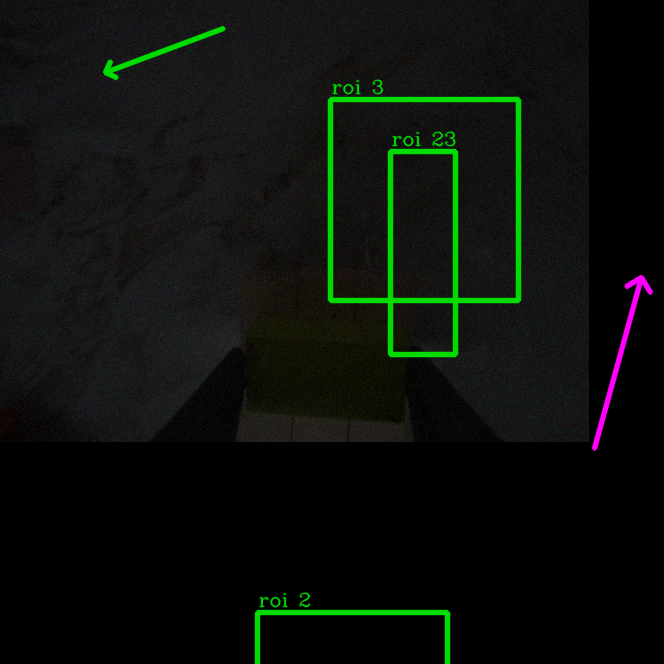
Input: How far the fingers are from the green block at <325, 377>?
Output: Approximately 0.5 cm.
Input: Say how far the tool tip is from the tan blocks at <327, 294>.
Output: Approximately 2.3 cm.
